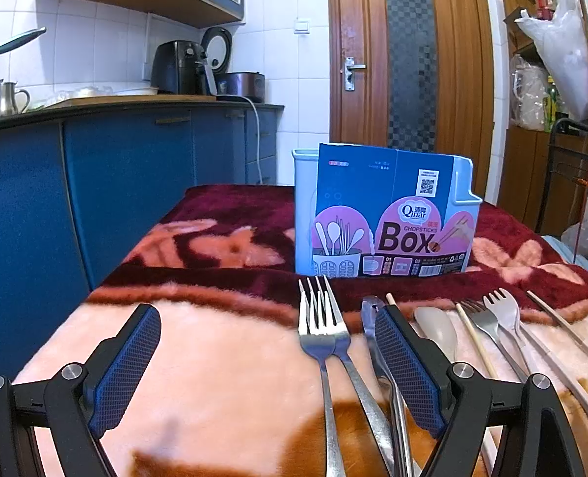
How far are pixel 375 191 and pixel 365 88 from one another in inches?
53.18

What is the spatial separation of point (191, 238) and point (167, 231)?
0.04 meters

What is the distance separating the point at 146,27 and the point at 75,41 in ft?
1.40

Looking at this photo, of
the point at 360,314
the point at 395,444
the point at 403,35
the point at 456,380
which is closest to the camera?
the point at 456,380

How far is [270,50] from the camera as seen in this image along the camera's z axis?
1.43m

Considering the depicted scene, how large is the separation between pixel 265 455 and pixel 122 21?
1.53 metres

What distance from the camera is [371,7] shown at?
1.17 meters

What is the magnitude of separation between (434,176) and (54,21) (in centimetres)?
129.9

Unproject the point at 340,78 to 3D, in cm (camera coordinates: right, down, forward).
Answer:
(24.8, -80.5, 137.0)

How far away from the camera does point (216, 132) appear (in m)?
1.02

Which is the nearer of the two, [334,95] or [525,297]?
[525,297]

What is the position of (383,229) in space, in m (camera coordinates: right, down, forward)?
(0.077, -0.008, 0.254)

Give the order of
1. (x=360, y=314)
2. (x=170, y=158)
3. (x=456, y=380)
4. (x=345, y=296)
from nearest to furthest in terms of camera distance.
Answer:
(x=456, y=380), (x=360, y=314), (x=345, y=296), (x=170, y=158)

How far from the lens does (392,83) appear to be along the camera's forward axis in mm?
1311

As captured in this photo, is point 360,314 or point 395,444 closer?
point 395,444

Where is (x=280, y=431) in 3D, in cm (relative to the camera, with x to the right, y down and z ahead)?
(-0.5, 9.7, 13.0)

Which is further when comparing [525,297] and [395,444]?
[525,297]

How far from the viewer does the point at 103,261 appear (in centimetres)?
62.5

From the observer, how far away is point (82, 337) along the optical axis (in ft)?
0.58

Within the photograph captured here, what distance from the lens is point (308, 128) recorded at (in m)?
1.55

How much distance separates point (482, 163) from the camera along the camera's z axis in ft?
4.33

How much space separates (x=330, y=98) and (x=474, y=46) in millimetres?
848

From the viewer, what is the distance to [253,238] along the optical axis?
0.35 meters
